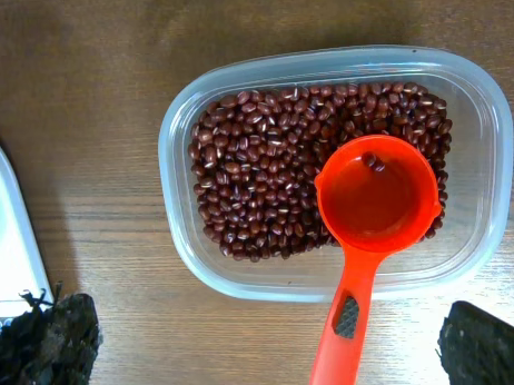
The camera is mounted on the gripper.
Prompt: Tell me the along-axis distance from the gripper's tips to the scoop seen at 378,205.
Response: Something like 9.9 centimeters.

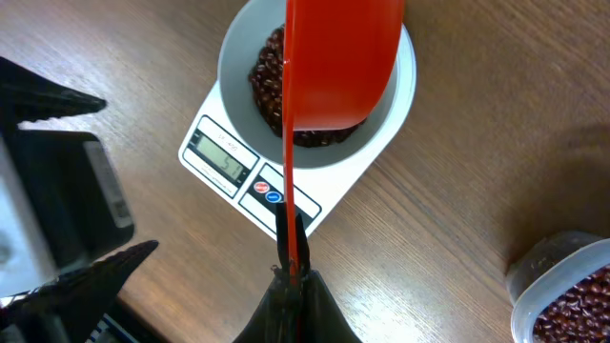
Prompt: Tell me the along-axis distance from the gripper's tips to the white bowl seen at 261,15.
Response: Something like 17.1 centimeters.

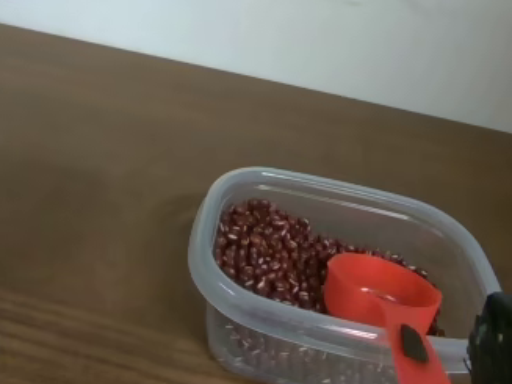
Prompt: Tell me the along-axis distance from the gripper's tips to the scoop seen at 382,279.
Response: Something like 15.7 centimeters.

